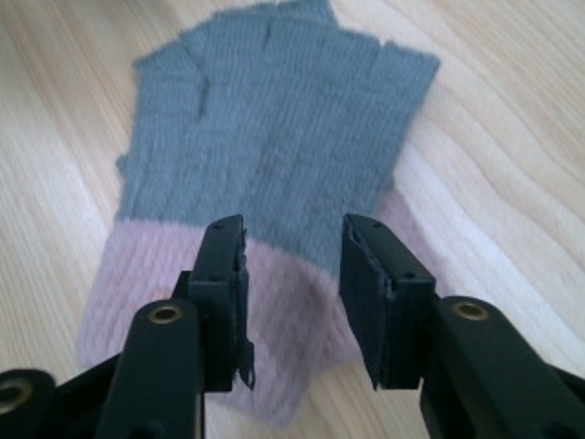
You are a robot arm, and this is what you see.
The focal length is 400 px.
<question>Locate a pink cuff with one point.</question>
<answer>(145, 269)</answer>
